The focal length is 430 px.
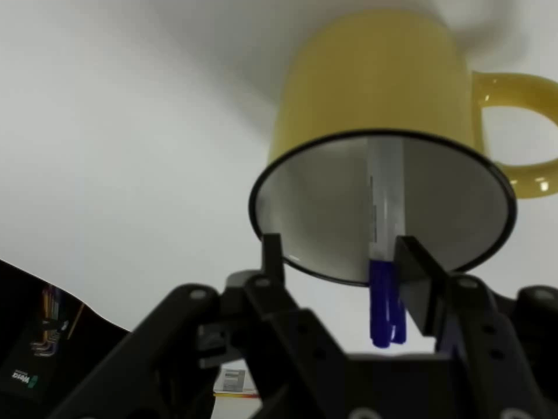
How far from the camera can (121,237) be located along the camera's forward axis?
1.227ft

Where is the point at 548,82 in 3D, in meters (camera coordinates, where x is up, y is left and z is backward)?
(0.051, -0.108, -0.176)

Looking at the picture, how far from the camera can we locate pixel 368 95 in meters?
0.146

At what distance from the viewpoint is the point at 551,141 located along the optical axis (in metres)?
0.230

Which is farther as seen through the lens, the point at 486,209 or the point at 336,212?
the point at 336,212

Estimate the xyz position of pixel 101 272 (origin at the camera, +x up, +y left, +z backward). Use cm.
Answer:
(-6.6, 18.6, -43.9)

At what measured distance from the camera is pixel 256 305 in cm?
11.3

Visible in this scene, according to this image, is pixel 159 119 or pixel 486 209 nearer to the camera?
pixel 486 209

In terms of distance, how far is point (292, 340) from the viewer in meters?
0.093

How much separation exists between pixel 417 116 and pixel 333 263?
90 mm

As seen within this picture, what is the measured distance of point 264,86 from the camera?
22.7 cm

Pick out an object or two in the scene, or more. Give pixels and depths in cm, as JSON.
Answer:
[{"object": "yellow cup", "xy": [377, 81], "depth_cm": 15.0}, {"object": "marker", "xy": [386, 198], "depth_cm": 17.9}]

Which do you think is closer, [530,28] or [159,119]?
[530,28]

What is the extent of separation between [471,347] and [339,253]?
4.55 inches

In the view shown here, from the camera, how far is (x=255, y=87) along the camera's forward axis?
0.228 metres

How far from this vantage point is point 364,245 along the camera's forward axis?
0.677 feet

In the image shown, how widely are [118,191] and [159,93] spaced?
11.0 centimetres

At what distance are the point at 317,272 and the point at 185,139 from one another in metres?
0.124
